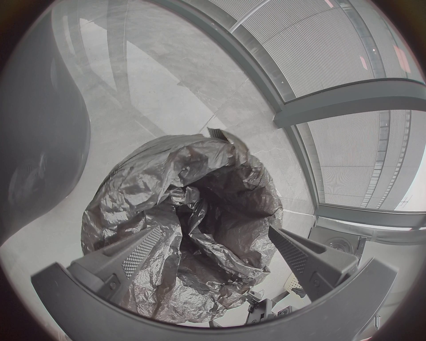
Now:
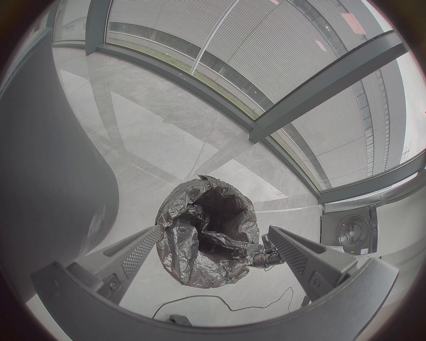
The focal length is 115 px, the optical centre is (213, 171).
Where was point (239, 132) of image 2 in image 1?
[265, 109]
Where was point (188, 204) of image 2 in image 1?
[172, 188]
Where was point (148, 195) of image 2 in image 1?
[128, 153]
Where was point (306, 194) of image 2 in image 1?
[308, 201]
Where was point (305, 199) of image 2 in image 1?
[305, 206]
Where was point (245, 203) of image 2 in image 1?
[275, 206]
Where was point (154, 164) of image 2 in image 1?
[146, 112]
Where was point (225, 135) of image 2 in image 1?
[249, 105]
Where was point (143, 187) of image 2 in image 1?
[124, 140]
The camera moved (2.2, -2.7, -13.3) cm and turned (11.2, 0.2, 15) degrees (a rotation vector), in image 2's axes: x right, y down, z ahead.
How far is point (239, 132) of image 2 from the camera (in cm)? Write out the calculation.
Same point in image 1: (265, 109)
Lens distortion: too large to triangulate
Depth by eye ≈ 74.4 cm
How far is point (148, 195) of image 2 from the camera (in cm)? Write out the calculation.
Same point in image 1: (128, 153)
Lens distortion: too large to triangulate
Depth by eye ≈ 37.8 cm
